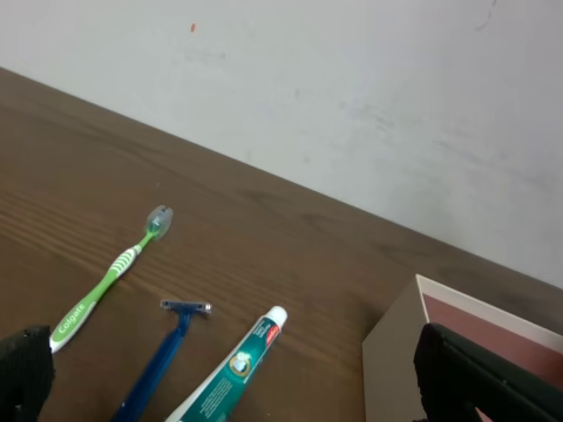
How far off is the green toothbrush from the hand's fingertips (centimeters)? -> 31.2 centimeters
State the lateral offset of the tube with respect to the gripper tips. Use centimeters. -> left: 1.1 centimeters
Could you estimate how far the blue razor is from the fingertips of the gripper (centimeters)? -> 23.8 centimeters
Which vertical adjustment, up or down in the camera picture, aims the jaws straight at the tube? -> down
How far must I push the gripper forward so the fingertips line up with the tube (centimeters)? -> 10.0 centimeters
